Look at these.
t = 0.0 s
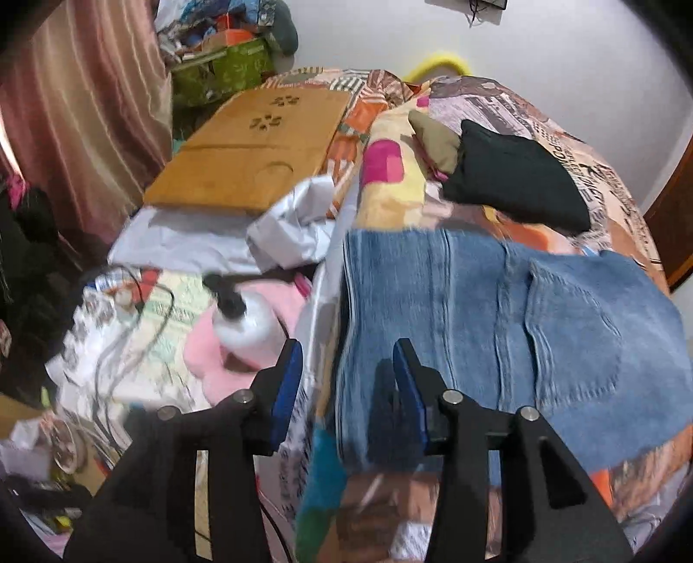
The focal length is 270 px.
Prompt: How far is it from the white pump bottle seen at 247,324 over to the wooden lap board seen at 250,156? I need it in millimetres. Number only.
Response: 339

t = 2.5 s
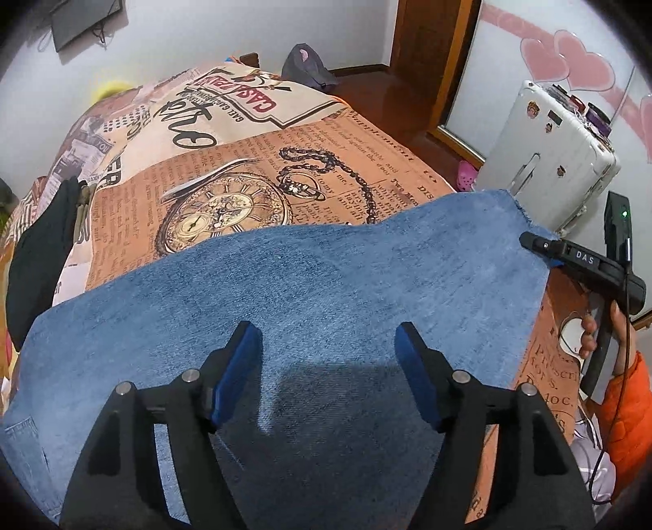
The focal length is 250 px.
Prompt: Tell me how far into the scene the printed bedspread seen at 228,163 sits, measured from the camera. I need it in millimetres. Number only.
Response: 269

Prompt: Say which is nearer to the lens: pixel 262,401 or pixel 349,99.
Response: pixel 262,401

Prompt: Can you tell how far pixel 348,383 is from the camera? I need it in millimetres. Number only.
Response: 116

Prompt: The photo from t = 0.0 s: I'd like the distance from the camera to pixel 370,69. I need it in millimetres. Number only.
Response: 1179

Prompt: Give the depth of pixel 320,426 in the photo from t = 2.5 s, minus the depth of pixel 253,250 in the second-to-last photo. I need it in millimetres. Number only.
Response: -290

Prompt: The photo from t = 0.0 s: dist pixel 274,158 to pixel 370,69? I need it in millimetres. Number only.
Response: 1268

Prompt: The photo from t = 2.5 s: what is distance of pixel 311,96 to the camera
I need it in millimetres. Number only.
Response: 369

